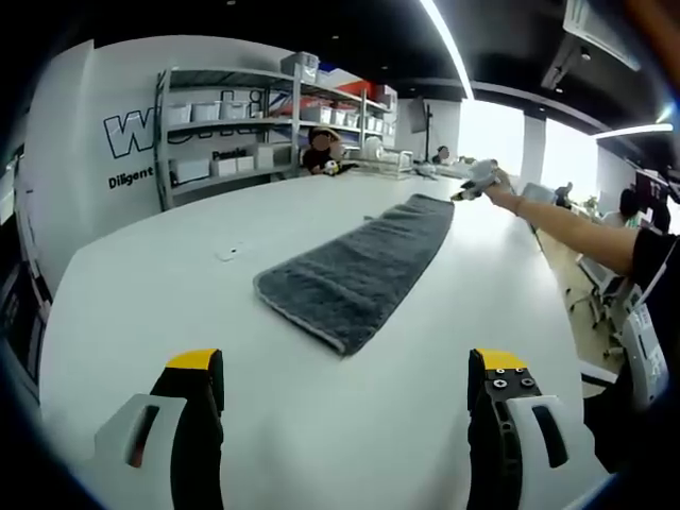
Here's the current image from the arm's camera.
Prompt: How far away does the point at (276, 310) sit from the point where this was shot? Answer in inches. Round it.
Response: 10 in

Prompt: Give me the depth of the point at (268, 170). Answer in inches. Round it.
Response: 92 in

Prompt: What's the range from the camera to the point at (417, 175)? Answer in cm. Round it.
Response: 162 cm

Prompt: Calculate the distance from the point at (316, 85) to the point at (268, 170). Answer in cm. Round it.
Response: 136 cm

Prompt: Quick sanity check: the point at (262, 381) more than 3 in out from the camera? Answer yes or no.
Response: yes

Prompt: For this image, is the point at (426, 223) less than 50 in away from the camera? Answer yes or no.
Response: yes

